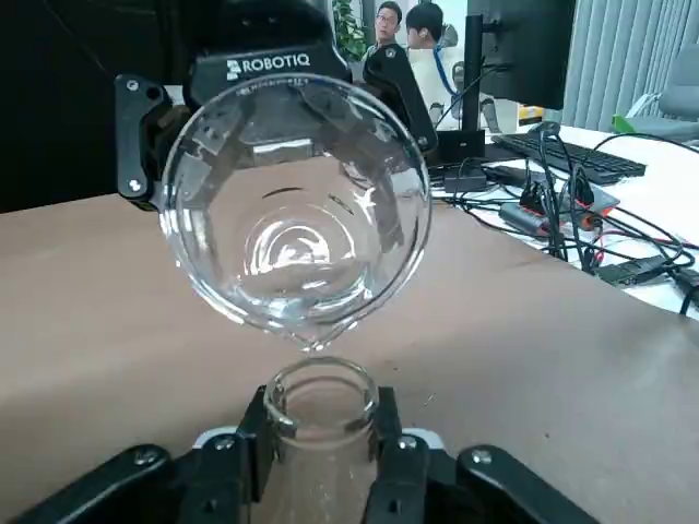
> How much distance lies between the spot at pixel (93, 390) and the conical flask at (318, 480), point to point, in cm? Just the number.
38
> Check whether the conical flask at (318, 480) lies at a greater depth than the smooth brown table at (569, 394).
no
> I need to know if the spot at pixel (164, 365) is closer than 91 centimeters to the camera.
yes
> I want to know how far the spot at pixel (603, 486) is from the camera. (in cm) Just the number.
29
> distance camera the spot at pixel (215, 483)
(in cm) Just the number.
9
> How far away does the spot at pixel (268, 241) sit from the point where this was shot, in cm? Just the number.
18
